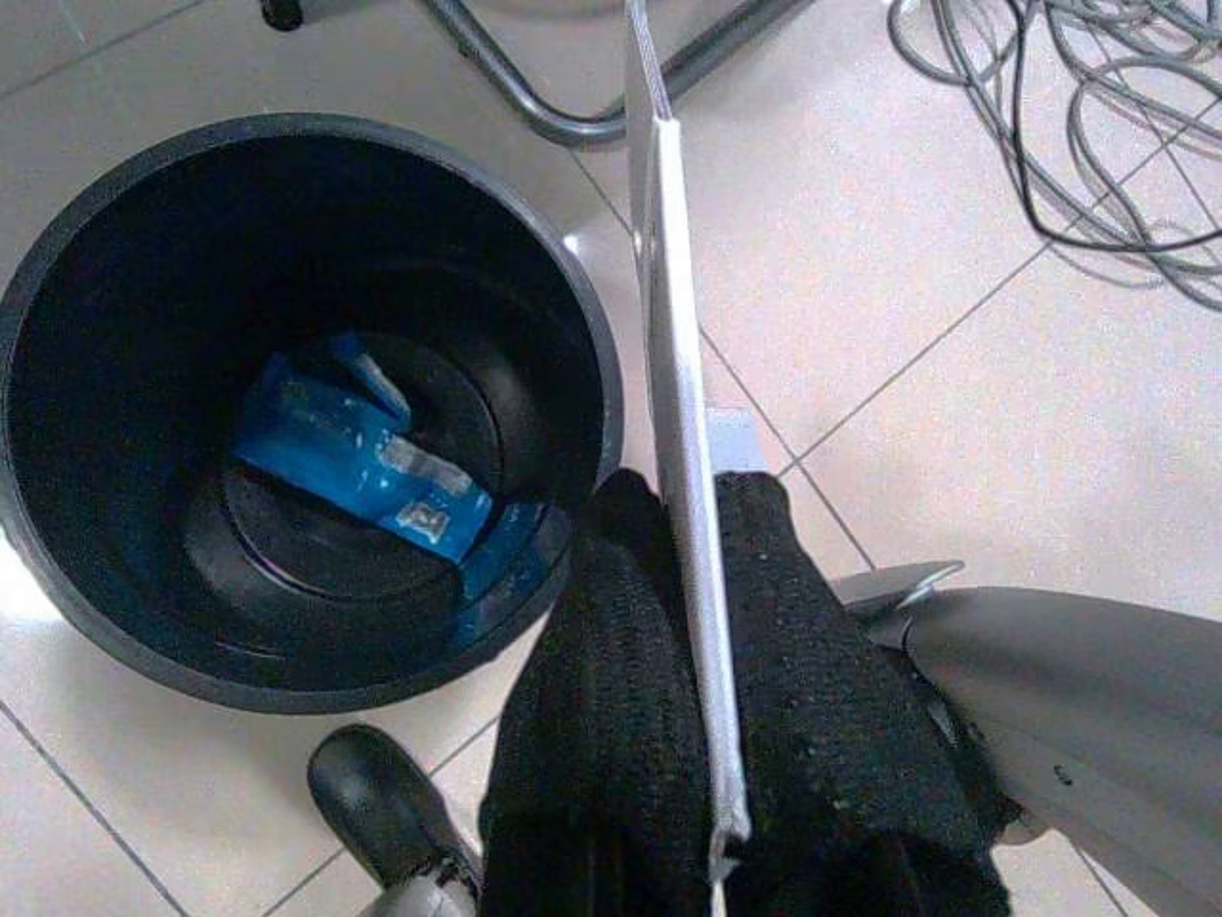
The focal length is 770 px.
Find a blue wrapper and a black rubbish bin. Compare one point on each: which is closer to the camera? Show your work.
Blue wrapper: at (363, 470), depth ≈ 55.3 cm
Black rubbish bin: at (115, 629), depth ≈ 29.8 cm
Comparison: 29.8 < 55.3
Closer: black rubbish bin
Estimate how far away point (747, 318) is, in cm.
67.6
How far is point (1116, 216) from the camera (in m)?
0.818
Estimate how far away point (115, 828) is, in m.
0.509
